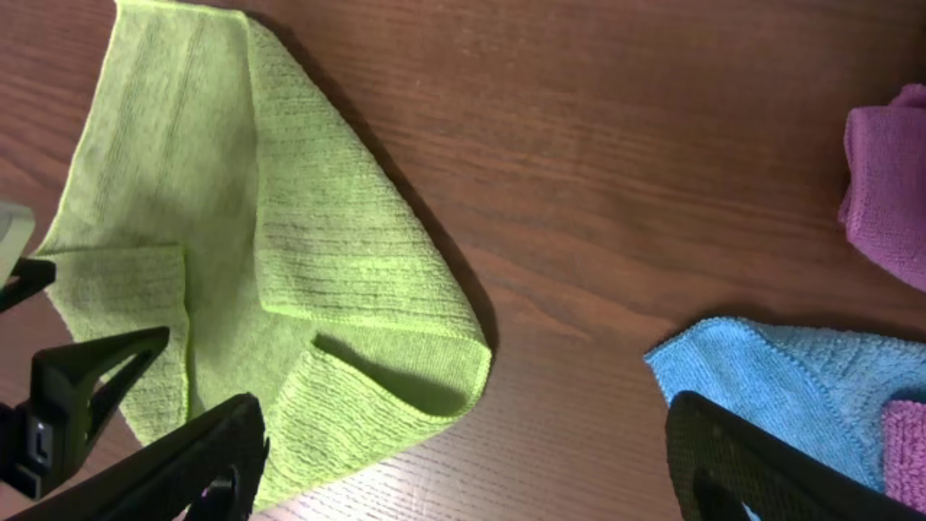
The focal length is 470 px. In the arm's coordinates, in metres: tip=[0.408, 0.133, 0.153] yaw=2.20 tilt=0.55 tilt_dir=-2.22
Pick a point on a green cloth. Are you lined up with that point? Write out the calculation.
Green cloth: at (236, 236)
Spot straight below the gripper: (512, 353)
Offset right in the picture ≈ -0.167 m
Offset up in the picture ≈ 0.067 m
Picture right, in the arm's axes = (cos(yaw), sin(yaw)) = (cos(2.20), sin(2.20)) = (-0.589, 0.808)
Picture up, in the arm's axes = (-sin(yaw), cos(yaw)) = (-0.808, -0.589)
Move = offset right * picture right + offset up * picture up = -0.167 * (-0.589, 0.808) + 0.067 * (-0.808, -0.589) = (0.044, -0.174) m
Target = tip + move = (0.408, 0.133) + (0.044, -0.174) = (0.452, -0.041) m
Length of the move = sqrt(0.044^2 + (-0.174)^2) = 0.179 m
Lined up (within 0.02 m)? 0.179 >= 0.02, so no
